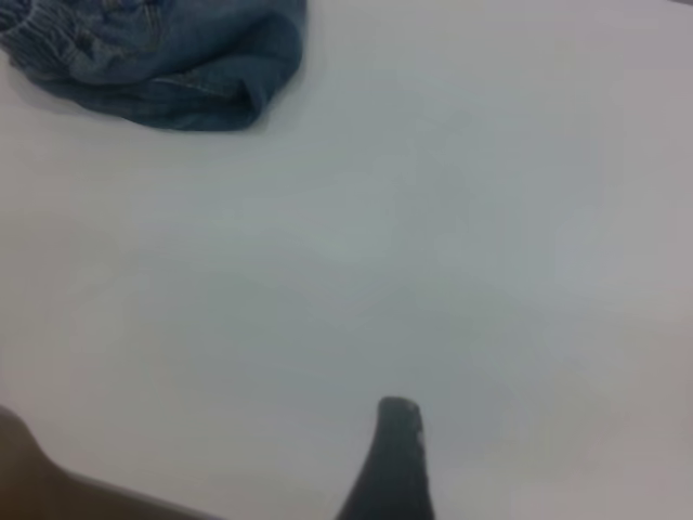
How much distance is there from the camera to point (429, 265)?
0.47 m

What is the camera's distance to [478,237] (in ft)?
1.60

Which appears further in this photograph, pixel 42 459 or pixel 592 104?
pixel 592 104

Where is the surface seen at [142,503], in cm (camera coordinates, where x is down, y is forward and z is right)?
(13.7, 38.2, -11.4)

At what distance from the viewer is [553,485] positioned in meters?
0.39

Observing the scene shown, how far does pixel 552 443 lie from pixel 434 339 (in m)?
0.10

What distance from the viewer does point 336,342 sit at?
0.44 m

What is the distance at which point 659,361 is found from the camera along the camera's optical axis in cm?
43.6

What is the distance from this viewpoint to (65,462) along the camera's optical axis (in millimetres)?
396

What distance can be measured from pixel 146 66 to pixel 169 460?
317mm

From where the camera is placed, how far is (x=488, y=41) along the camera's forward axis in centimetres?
60.3

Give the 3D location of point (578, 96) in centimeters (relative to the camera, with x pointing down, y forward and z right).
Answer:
(-14.4, 56.6, 20.3)

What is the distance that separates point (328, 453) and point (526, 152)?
29.0 centimetres

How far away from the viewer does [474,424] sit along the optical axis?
412 mm

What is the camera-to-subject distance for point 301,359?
0.43 meters

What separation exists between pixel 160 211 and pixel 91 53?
0.478 ft

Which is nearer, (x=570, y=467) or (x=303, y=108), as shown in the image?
(x=570, y=467)

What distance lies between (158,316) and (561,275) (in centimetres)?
28.3

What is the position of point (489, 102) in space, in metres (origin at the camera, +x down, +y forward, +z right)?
(-0.139, 0.562, 0.127)

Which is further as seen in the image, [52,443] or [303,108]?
[303,108]

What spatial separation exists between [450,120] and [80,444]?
1.213 ft
